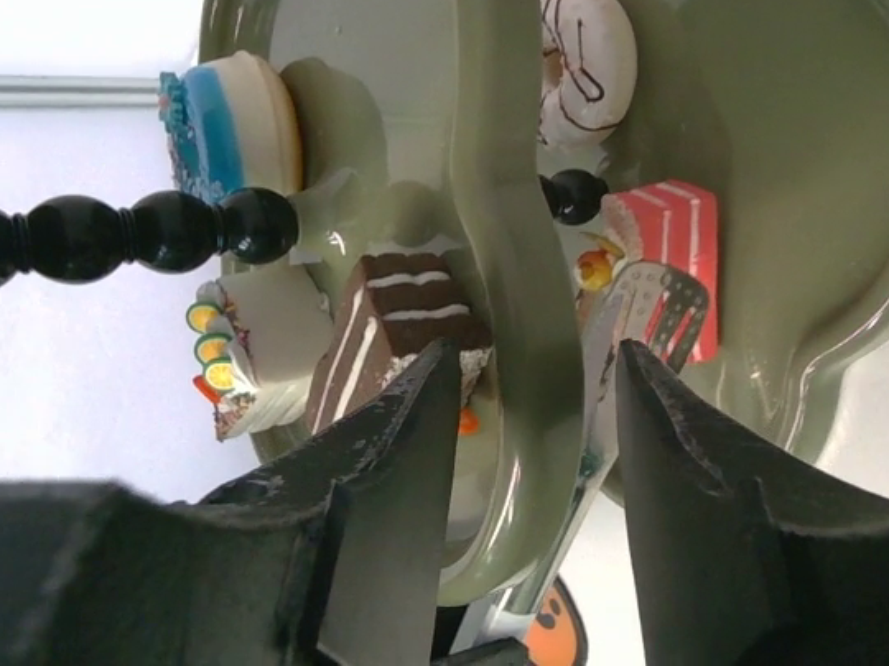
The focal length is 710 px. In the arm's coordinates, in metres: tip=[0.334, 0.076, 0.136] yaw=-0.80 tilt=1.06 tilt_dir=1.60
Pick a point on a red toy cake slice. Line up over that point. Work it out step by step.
Red toy cake slice: pixel (659, 214)
Spot straight below the gripper: (538, 352)
Offset right in the picture ~ -0.048 m, ignoring height (the point only appears right of the landing spot because of the viewpoint)
Offset up in the picture ~ 0.013 m
Picture right, in the arm's axes = (cos(yaw), sin(yaw)) = (cos(-0.80), sin(-0.80)) = (0.697, -0.717)
Picture up, in the arm's axes = (-sin(yaw), cos(yaw)) = (0.717, 0.697)
Move = offset right * picture right + offset up * picture up = -0.048 * (0.697, -0.717) + 0.013 * (0.717, 0.697) = (-0.024, 0.043) m
Target = tip + move = (0.334, 0.076) + (-0.024, 0.043) = (0.310, 0.119) m
Distance to move = sqrt((-0.024)**2 + 0.043**2) = 0.049 m
Lined up already (within 0.02 m)? 0.049 >= 0.02, so no
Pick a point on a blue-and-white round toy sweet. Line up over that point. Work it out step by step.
Blue-and-white round toy sweet: pixel (228, 114)
Spot straight below the gripper: (538, 352)
Offset right in the picture ~ -0.129 m
Offset up in the picture ~ 0.046 m
Picture right, in the arm's axes = (cos(yaw), sin(yaw)) = (cos(-0.80), sin(-0.80)) = (0.697, -0.717)
Picture up, in the arm's axes = (-sin(yaw), cos(yaw)) = (0.717, 0.697)
Move = offset right * picture right + offset up * picture up = -0.129 * (0.697, -0.717) + 0.046 * (0.717, 0.697) = (-0.057, 0.125) m
Target = tip + move = (0.334, 0.076) + (-0.057, 0.125) = (0.277, 0.201) m
Distance to move = sqrt((-0.057)**2 + 0.125**2) = 0.137 m
Lined up already (within 0.02 m)? 0.137 >= 0.02, so no
